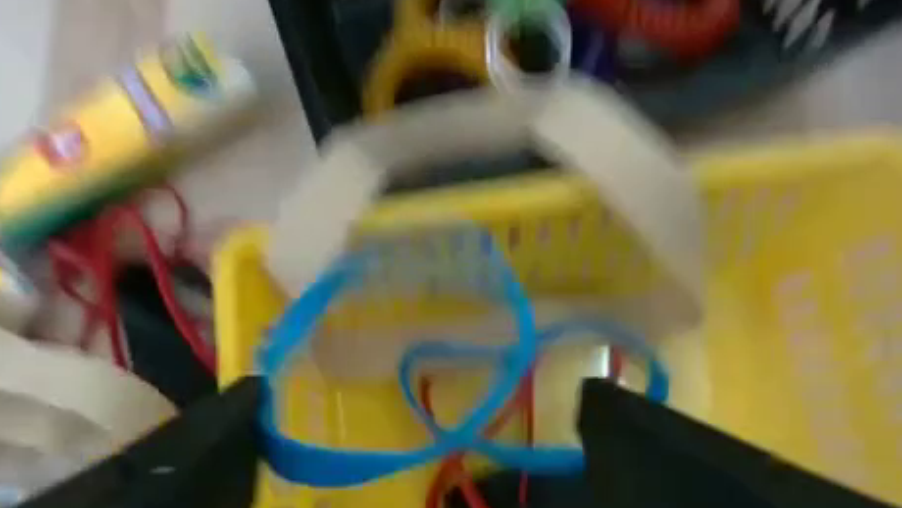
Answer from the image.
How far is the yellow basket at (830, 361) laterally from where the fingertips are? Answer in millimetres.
About 104 millimetres right.
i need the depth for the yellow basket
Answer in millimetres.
Maybe 154 millimetres.
